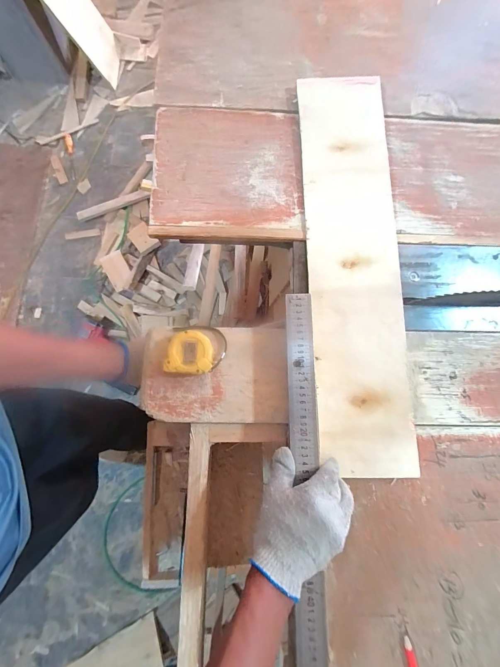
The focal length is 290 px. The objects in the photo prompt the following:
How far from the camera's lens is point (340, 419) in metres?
0.433

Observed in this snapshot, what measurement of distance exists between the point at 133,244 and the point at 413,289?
1.206 m

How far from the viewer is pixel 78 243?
1.362 metres

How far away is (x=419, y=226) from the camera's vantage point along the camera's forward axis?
50.0 cm

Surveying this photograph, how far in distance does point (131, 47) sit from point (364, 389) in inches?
87.08

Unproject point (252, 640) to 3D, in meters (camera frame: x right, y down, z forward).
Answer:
(0.003, 0.289, 0.273)

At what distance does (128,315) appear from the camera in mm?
1240

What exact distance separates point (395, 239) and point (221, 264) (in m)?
0.902

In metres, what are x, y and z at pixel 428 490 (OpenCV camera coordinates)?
(0.261, 0.229, 0.423)

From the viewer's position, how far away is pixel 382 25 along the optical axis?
22.85 inches

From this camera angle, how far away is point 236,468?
1.809 feet

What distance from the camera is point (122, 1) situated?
175.3 cm

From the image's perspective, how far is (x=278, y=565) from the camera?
0.318m

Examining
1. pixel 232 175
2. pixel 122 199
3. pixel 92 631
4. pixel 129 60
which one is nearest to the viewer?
pixel 232 175

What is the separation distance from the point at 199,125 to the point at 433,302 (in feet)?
1.703

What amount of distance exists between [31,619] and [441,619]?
4.250 feet

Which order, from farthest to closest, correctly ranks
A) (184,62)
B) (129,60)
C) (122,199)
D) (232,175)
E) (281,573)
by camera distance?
(129,60) → (122,199) → (184,62) → (232,175) → (281,573)

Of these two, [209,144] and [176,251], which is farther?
[176,251]

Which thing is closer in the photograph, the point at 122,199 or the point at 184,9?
the point at 184,9

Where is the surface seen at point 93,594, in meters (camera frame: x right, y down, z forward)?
(-0.545, 0.905, 1.006)

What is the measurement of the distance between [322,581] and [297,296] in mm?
369

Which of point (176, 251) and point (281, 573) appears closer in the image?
point (281, 573)

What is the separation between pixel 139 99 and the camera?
61.76 inches
